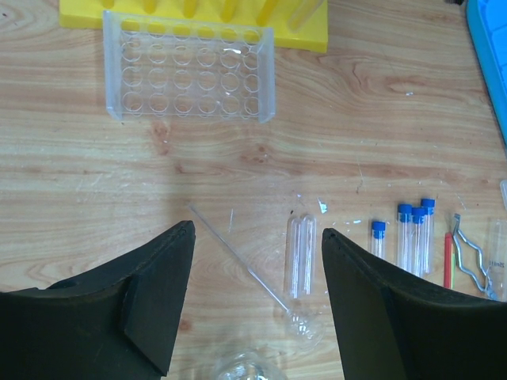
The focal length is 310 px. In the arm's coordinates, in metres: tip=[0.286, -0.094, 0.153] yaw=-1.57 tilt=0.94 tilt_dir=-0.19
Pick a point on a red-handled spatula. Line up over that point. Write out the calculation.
Red-handled spatula: at (447, 258)
Going straight down, the gripper lands at: (221, 218)
Gap right in the picture ≈ 0.261 m
Gap up in the picture ≈ -0.043 m
Picture right, in the arm's axes = (cos(yaw), sin(yaw)) = (cos(-1.57), sin(-1.57)) = (0.001, -1.000)
Picture up, in the arm's axes = (-sin(yaw), cos(yaw)) = (1.000, 0.001)
Move = gap right × picture right + gap up × picture up = 0.261 × (0.001, -1.000) + (-0.043) × (1.000, 0.001) = (-0.043, -0.261) m
Goal = tip + move = (0.286, -0.094) + (-0.043, -0.261) = (0.243, -0.355) m
Distance to move = √((-0.043)² + (-0.261)²) = 0.265 m
Lined up to begin with (within 0.02 m)? 0.265 ≥ 0.02, so no
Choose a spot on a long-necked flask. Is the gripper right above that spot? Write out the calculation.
Long-necked flask: at (305, 323)
Going straight down, the gripper lands at: (221, 218)
Gap right in the picture ≈ 0.088 m
Gap up in the picture ≈ -0.105 m
Picture right, in the arm's axes = (cos(yaw), sin(yaw)) = (cos(-1.57), sin(-1.57)) = (0.001, -1.000)
Picture up, in the arm's axes = (-sin(yaw), cos(yaw)) = (1.000, 0.001)
Move = gap right × picture right + gap up × picture up = 0.088 × (0.001, -1.000) + (-0.105) × (1.000, 0.001) = (-0.105, -0.088) m
Goal = tip + move = (0.286, -0.094) + (-0.105, -0.088) = (0.181, -0.182) m
Distance to move = √((-0.105)² + (-0.088)²) = 0.137 m
Lined up (within 0.02 m)? 0.137 ≥ 0.02, so no
